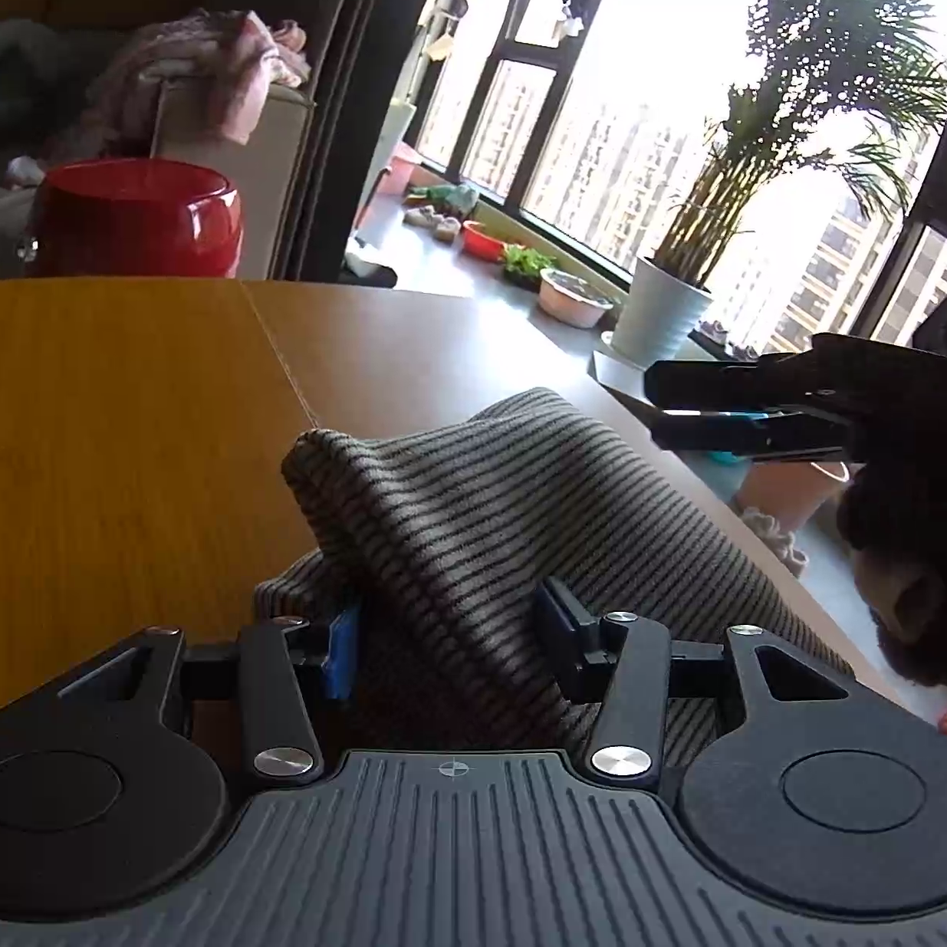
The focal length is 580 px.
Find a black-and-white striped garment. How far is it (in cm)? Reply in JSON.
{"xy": [387, 530], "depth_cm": 12.9}
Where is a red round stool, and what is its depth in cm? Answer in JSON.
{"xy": [114, 215], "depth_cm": 43.5}
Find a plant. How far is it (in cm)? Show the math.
Pixel: (519, 259)
Edge pixels: (502, 256), (548, 267)
Size in pixels = sqrt((548 - 502)**2 + (267 - 256)**2) = 47 px
Physical size ~ 21.9 cm
Distance from the camera = focal length * physical size / size in pixels = 580 * 21.9 / 47 = 270.3 cm
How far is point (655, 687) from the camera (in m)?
0.078
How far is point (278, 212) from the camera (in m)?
0.833
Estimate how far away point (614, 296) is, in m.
2.437
